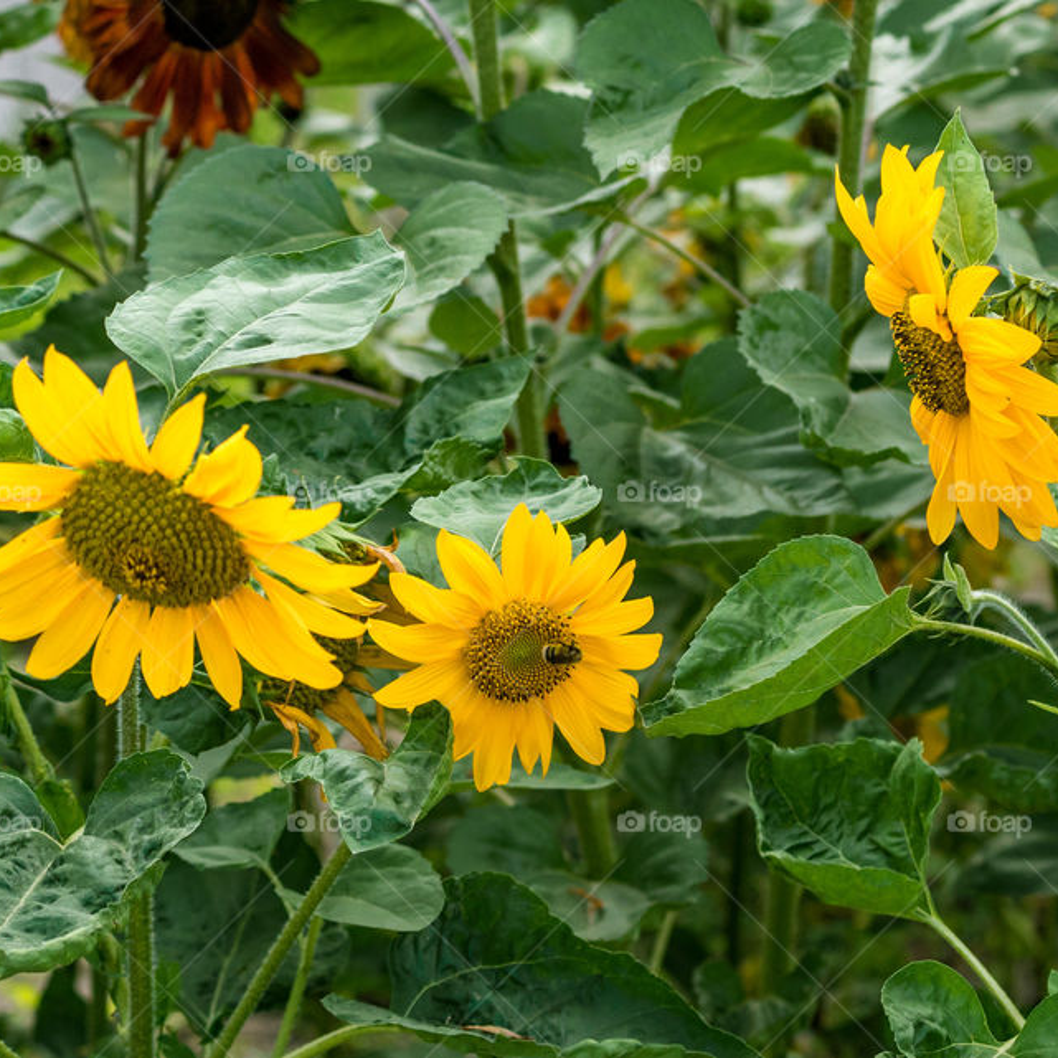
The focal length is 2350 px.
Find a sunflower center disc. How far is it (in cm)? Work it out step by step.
Location: (151, 538)
Edges: (68, 499), (245, 583)
Size in the image = √((245 − 68)² + (583 − 499)²) = 196 px
True size ≈ 6.1 cm
Depth = focal length × true size / size in the image = 2350 × 6.1 / 196 = 73.1 cm
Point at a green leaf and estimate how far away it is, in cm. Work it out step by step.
Location: (527, 986)
Edges: (332, 996), (751, 1052)
Size in the image = √((751 − 332)² + (1052 − 996)²) = 423 px
True size ≈ 16.0 cm
Depth = focal length × true size / size in the image = 2350 × 16.0 / 423 = 88.9 cm
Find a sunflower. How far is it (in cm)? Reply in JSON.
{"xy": [149, 547], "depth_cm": 73.0}
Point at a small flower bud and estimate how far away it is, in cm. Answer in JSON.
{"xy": [1047, 317], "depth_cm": 75.6}
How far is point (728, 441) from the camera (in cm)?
110.3
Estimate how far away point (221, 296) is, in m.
0.794
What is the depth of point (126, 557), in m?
0.734
